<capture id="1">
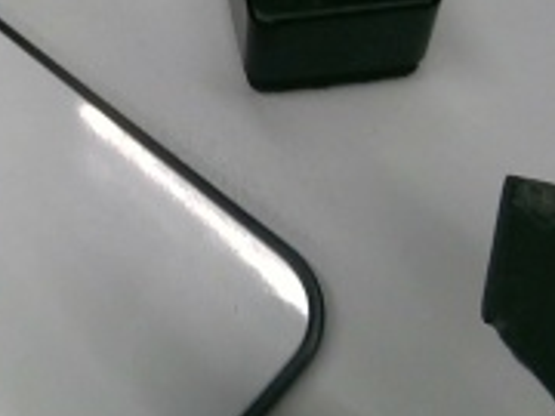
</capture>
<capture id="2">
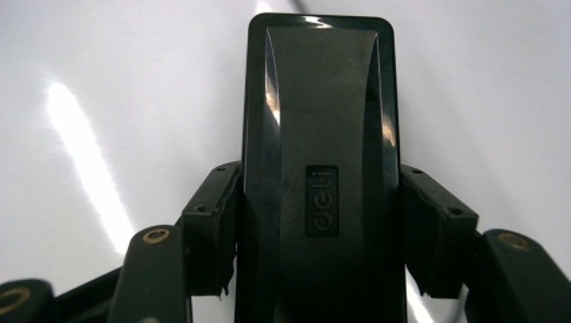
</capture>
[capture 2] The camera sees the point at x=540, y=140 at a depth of 14.2 centimeters.
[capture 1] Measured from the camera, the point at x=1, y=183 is 16.5 centimeters away.
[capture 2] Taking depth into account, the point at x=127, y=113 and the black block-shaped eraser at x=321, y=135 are 8.2 centimeters apart.
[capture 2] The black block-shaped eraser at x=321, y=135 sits 7.8 centimeters from the camera.
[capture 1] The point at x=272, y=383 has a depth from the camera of 14.7 centimeters.
